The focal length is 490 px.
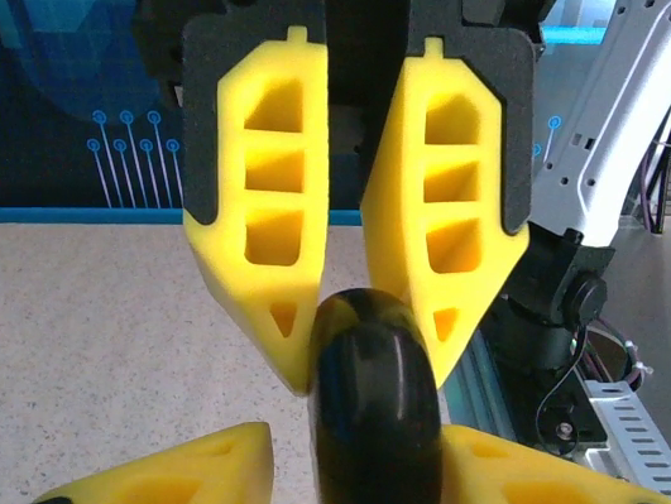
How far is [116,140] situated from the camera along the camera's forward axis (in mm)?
685

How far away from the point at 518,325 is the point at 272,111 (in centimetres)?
37.2

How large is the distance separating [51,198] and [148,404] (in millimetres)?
462

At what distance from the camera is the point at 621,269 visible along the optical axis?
58.6 cm

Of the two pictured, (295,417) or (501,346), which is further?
(501,346)

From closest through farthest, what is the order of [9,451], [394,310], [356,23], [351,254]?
[394,310] < [356,23] < [9,451] < [351,254]

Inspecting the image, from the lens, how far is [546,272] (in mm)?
362

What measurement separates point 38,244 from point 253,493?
67.7 cm

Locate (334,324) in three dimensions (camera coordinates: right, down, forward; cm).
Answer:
(0.0, 1.2, 7.9)

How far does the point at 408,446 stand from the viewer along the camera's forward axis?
2.63 inches

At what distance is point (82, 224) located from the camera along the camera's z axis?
2.243 ft

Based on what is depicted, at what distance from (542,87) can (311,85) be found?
0.63 meters

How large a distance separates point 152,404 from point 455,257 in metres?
0.39

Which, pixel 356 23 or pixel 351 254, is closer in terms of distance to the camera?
pixel 356 23

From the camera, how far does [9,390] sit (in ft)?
1.42

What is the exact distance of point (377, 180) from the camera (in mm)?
115

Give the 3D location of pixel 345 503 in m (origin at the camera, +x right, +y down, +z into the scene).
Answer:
(0.001, 0.036, 0.069)

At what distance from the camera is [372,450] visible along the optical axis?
0.07 meters

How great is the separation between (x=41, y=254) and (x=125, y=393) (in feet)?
0.95

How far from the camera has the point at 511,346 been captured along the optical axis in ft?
1.41

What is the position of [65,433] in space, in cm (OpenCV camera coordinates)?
(-21.9, 14.8, 39.4)

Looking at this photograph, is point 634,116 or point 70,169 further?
point 70,169

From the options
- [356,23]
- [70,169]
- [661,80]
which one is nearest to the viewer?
[356,23]
